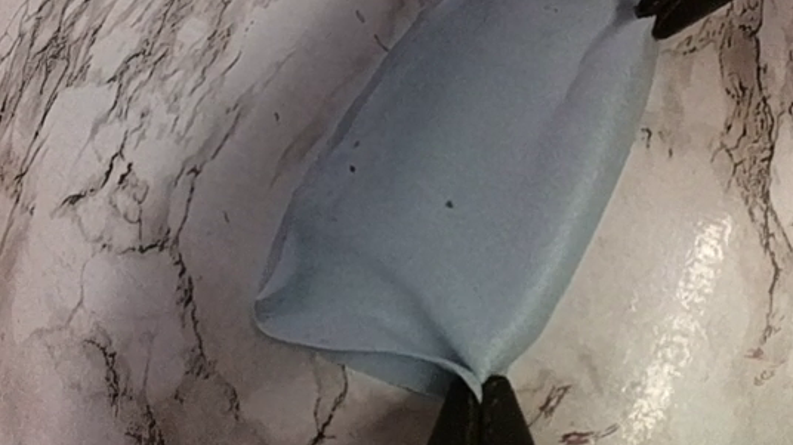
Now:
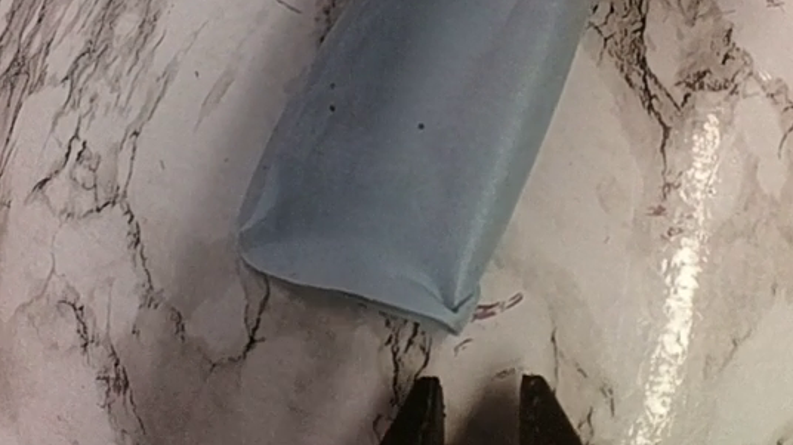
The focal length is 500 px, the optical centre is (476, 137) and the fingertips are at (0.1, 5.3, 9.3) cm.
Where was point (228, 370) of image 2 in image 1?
out of view
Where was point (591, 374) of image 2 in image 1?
out of view
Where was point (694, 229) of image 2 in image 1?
[783, 374]
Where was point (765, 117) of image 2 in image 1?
out of view
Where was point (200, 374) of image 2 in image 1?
out of view
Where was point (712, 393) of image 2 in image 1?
out of view
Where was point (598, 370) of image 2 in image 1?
out of view
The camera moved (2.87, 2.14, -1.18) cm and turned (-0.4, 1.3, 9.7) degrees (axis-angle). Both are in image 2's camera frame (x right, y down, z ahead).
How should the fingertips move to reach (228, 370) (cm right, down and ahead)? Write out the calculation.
Match in image 1: out of view, so can't triangulate
Estimated depth ≈ 10.2 cm
Right of the camera ≈ -6.0 cm
Down from the camera ≈ 5.6 cm
Offset = (right, down, depth) - fingertips = (-6.0, 5.6, 10.2) - (0.1, 5.3, 9.3) = (-6.1, 0.3, 0.9) cm
Would the fingertips close on that exact spot? no
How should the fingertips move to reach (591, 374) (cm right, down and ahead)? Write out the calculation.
Match in image 1: out of view, so can't triangulate
Estimated depth ≈ 9.9 cm
Right of the camera ≈ 2.5 cm
Down from the camera ≈ 5.2 cm
Offset = (right, down, depth) - fingertips = (2.5, 5.2, 9.9) - (0.1, 5.3, 9.3) = (2.4, -0.1, 0.6) cm
Would the fingertips close on that exact spot? maybe
